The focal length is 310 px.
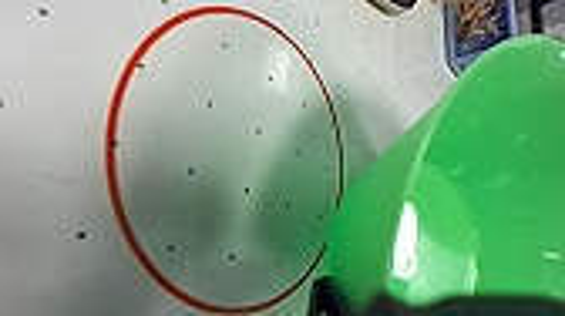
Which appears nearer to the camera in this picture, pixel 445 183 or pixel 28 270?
pixel 28 270

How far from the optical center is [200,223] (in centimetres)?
10.8

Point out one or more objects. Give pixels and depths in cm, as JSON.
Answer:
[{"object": "red circle", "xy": [223, 159], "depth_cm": 11.7}]

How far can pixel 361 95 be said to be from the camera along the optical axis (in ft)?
0.65

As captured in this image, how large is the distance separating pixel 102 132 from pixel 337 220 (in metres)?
0.10

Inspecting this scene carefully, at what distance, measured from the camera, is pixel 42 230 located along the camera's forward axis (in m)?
0.07

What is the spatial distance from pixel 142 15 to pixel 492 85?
0.15 meters

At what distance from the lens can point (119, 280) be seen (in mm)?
87

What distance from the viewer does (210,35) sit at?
4.60 inches

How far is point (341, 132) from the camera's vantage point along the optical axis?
0.18 m

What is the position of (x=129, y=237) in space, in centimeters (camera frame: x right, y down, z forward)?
(-4.5, 2.3, 9.0)

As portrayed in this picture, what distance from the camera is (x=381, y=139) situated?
0.21m

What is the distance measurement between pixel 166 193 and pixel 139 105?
0.03m

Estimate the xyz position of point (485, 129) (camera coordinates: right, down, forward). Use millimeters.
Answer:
(111, -16, 166)

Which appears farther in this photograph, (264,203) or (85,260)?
(264,203)

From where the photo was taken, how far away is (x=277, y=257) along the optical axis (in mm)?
133

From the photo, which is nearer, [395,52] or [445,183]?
[445,183]

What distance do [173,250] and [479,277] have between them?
0.18m
